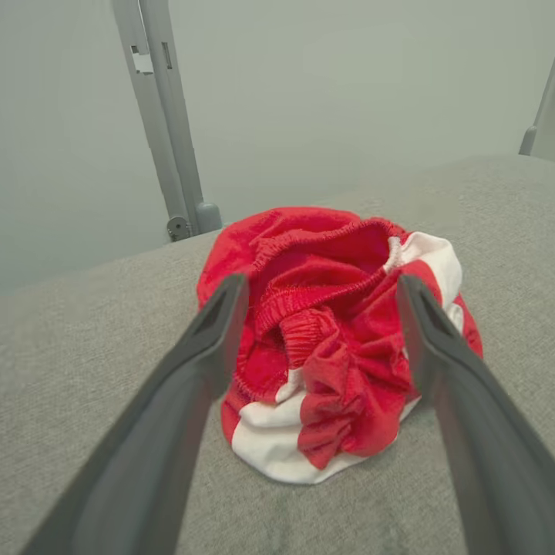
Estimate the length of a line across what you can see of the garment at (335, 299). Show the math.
Real size: about 14.6 cm
Edges: (319, 208), (365, 457)
Size in the image = sqrt((365 - 319)^2 + (457 - 208)^2) = 253 px
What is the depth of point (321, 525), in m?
0.17
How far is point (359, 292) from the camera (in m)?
0.21
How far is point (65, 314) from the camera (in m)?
0.29
